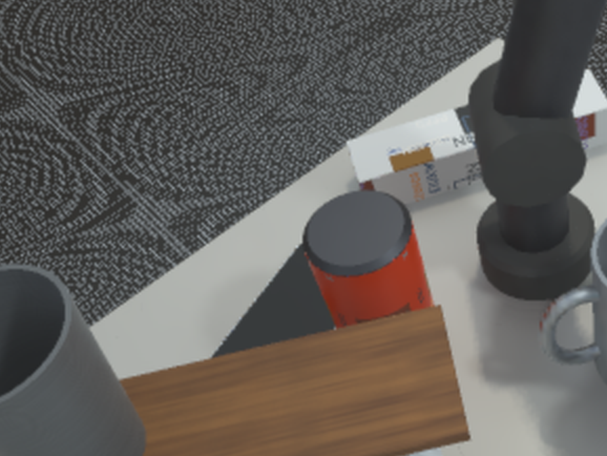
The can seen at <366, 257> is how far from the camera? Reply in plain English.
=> Close to 523 millimetres.
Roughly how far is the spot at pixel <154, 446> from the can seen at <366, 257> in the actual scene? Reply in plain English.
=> About 155 millimetres apart.
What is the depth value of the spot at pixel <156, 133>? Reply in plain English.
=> 2034 millimetres.
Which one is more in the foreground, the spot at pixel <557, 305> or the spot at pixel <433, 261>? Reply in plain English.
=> The spot at pixel <557, 305>.
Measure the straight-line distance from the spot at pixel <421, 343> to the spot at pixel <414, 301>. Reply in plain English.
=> Best guess: 57 millimetres.
